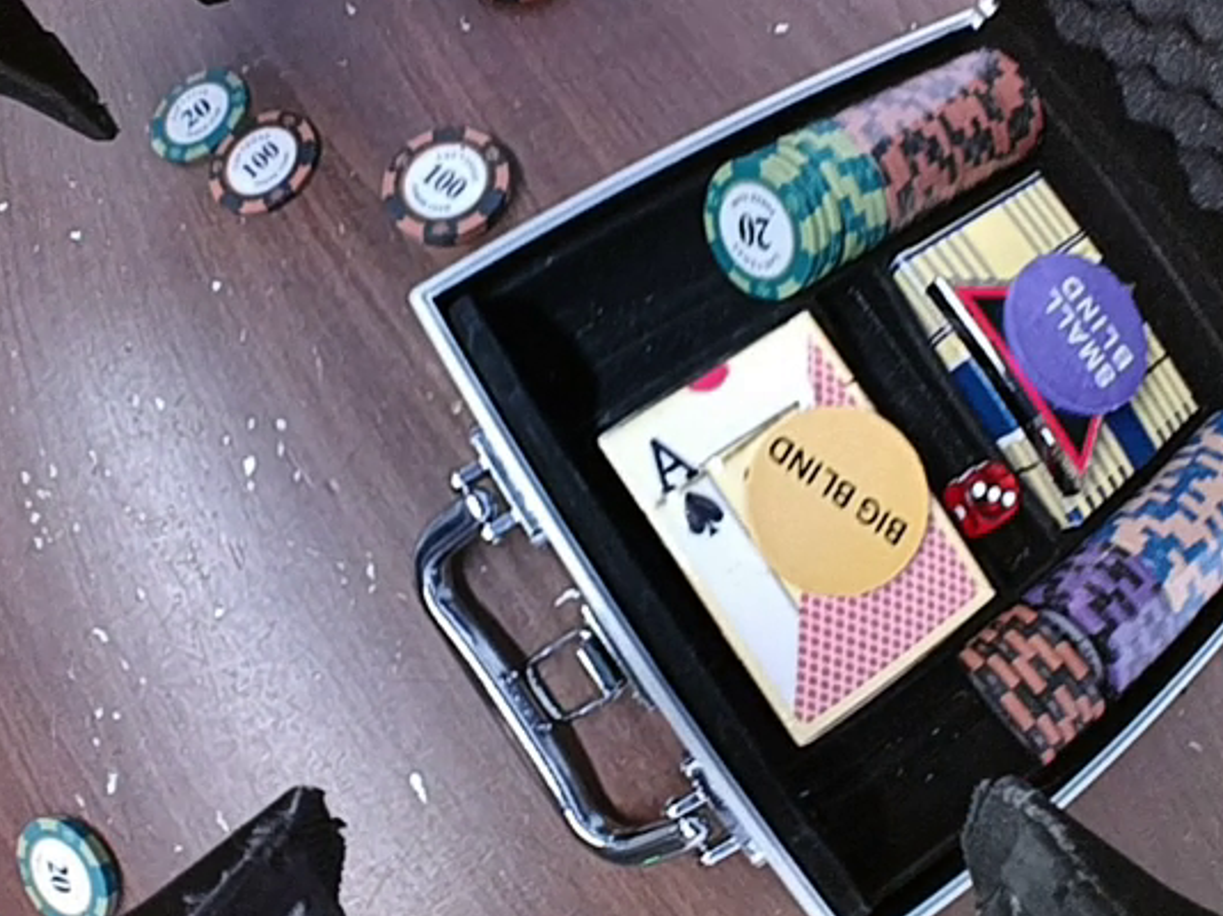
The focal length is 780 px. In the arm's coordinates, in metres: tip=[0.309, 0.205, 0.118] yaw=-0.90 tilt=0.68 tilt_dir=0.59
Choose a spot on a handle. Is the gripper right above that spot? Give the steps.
Handle: pixel (546, 736)
Where the gripper would land: (633, 736)
Offset right in the picture ~ -0.022 m
Offset up in the picture ~ 0.001 m
Picture right, in the arm's axes = (cos(yaw), sin(yaw)) = (cos(-0.90), sin(-0.90)) = (0.622, -0.783)
Picture up, in the arm's axes = (-sin(yaw), cos(yaw)) = (0.783, 0.622)
Move = offset right * picture right + offset up * picture up = -0.022 * (0.622, -0.783) + 0.001 * (0.783, 0.622) = (-0.013, 0.018) m
New position = tip + move = (0.309, 0.205) + (-0.013, 0.018) = (0.296, 0.223) m
Distance to move = sqrt((-0.013)**2 + 0.018**2) = 0.022 m
Lined up (within 0.02 m)? 0.022 >= 0.02, so no
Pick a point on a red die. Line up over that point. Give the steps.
Red die: pixel (983, 498)
Where the gripper would land: (633, 736)
Offset right in the picture ~ 0.094 m
Offset up in the picture ~ 0.059 m
Picture right, in the arm's axes = (cos(yaw), sin(yaw)) = (cos(-0.90), sin(-0.90)) = (0.622, -0.783)
Picture up, in the arm's axes = (-sin(yaw), cos(yaw)) = (0.783, 0.622)
Move = offset right * picture right + offset up * picture up = 0.094 * (0.622, -0.783) + 0.059 * (0.783, 0.622) = (0.105, -0.037) m
New position = tip + move = (0.309, 0.205) + (0.105, -0.037) = (0.414, 0.168) m
Distance to move = sqrt(0.105**2 + (-0.037)**2) = 0.111 m
Lined up to begin with (within 0.02 m)? 0.111 >= 0.02, so no
